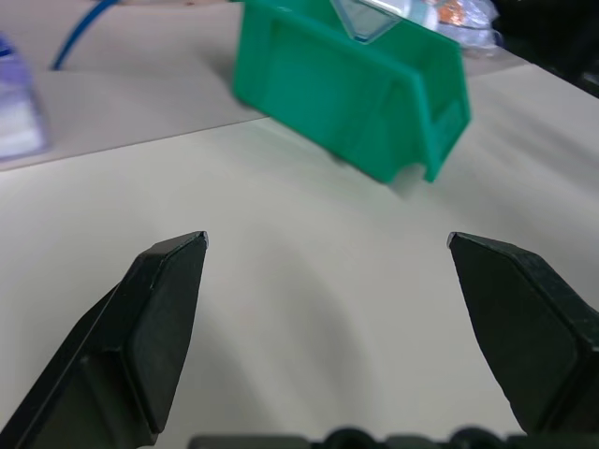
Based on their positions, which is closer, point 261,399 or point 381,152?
point 261,399

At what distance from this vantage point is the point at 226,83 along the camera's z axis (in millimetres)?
300

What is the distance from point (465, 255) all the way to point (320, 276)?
0.100m

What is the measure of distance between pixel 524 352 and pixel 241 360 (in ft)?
0.347

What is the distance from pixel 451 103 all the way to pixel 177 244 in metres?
0.270

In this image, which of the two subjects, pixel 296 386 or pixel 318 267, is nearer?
pixel 296 386

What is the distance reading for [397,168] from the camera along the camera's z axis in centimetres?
24.6

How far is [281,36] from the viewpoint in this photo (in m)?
0.233

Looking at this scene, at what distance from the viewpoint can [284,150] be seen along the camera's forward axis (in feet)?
0.854

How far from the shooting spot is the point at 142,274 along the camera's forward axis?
72mm

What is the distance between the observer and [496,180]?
30.3 centimetres

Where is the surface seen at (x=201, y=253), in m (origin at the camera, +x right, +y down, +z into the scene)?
(-0.027, 0.008, 0.101)

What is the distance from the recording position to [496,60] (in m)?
0.559

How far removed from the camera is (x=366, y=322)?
0.176 meters

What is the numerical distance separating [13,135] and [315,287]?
165 millimetres

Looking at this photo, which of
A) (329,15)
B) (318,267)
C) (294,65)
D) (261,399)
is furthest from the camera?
(329,15)

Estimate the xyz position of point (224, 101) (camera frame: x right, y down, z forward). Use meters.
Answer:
(-0.057, -0.095, 0.282)

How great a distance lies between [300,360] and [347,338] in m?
0.026

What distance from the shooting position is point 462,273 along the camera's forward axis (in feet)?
0.314

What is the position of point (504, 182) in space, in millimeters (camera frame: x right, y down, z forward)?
(171, -35, 303)

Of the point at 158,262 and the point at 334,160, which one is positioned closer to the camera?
the point at 158,262

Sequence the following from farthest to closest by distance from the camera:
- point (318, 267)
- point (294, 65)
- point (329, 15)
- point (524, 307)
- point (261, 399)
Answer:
point (329, 15) > point (294, 65) > point (318, 267) > point (261, 399) > point (524, 307)

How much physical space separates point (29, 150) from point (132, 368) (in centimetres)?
17.8
